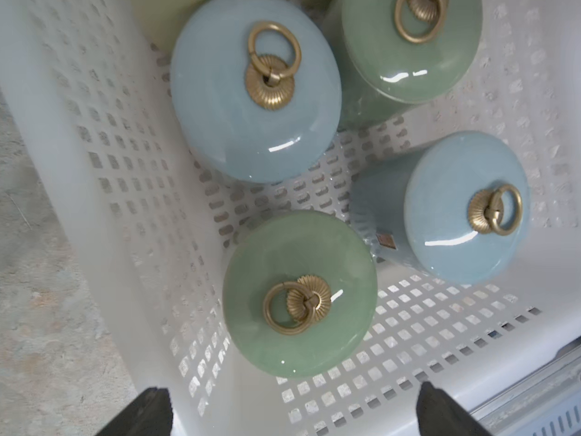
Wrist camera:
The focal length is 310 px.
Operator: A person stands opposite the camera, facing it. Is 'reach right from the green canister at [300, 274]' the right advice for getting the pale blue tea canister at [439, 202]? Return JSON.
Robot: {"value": "no"}
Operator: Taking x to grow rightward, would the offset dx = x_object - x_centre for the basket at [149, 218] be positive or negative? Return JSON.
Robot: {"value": "negative"}
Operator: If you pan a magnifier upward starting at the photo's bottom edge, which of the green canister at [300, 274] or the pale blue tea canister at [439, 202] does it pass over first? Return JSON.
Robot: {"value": "the green canister"}
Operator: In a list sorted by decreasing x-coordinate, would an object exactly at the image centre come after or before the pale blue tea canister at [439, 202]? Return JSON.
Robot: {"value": "after"}
